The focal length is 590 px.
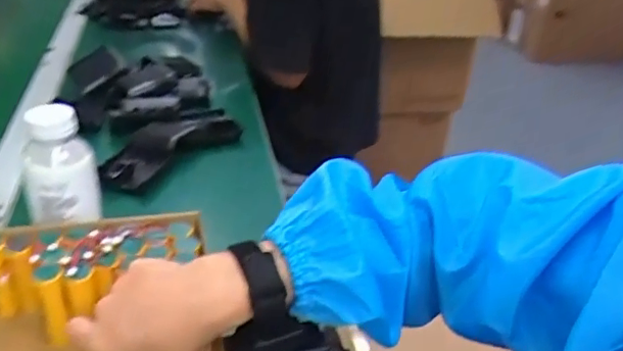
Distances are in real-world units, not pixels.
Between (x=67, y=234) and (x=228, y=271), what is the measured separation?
18.4 centimetres

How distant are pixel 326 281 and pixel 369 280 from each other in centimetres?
2.8

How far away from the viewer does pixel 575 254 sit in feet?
1.120

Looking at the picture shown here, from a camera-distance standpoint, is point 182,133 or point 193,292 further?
point 182,133

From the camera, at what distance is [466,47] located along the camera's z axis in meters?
1.649

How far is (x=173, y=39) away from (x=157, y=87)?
0.382 meters

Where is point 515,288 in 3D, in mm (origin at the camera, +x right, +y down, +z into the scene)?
(125, 69, 359)

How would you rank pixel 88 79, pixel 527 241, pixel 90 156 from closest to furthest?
pixel 527 241
pixel 90 156
pixel 88 79

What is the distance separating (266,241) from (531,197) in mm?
177

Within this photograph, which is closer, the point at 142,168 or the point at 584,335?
the point at 584,335

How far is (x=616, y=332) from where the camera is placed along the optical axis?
0.293 meters

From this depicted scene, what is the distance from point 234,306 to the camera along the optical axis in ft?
1.220

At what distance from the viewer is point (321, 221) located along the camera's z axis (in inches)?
15.46

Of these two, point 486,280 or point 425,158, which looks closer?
point 486,280

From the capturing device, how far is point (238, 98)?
958 mm

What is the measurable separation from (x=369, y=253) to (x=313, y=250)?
0.044 meters

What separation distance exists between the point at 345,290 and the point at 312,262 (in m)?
0.029

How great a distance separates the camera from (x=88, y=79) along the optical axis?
35.89 inches

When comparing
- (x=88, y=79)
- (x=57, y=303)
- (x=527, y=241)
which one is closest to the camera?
(x=527, y=241)

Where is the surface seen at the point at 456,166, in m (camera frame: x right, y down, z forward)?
(0.105, -0.006, 0.424)

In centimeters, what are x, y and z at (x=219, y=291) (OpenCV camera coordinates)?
(-5.9, 7.4, 37.2)

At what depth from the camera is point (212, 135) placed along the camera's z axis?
0.797 meters

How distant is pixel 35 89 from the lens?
100.8cm
